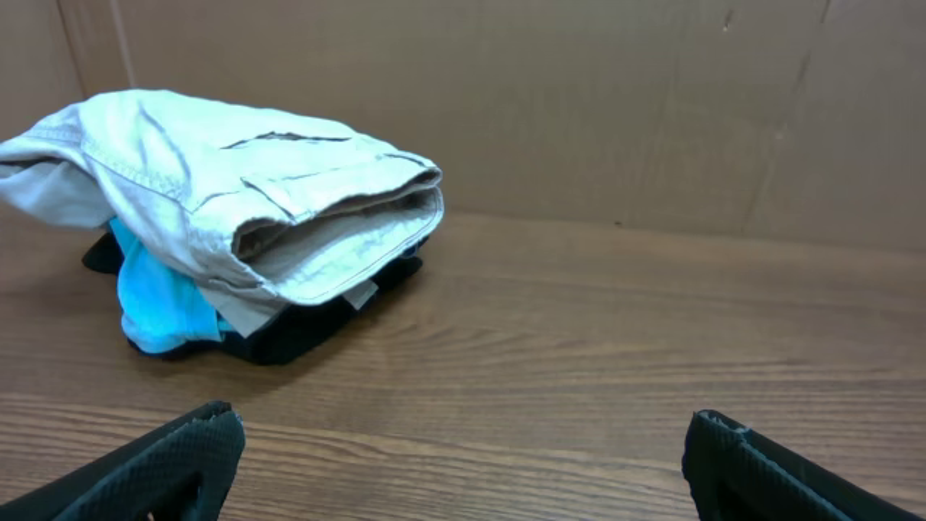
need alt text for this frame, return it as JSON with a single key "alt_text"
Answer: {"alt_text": "A small pile of crumpled fabric on a wood-grain surface, seen between two dark gripper fingers."}
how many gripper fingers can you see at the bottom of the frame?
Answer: Two gripper fingers are visible.
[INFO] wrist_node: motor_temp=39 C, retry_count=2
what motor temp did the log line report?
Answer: The log line reported a motor temp of 39 C.
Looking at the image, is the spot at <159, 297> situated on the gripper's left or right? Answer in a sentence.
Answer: Compared with the jaws, the spot at <159, 297> is off to the left.
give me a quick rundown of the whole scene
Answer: A heap of fabric sits on the left side of a brown wood-grain surface, with a pale piece on top and bright blue and black pieces under it. A plain brown panel, probably cardboard, stands behind it. The right side of the surface is empty, and two dark ridged gripper tips poke in from the bottom corners.
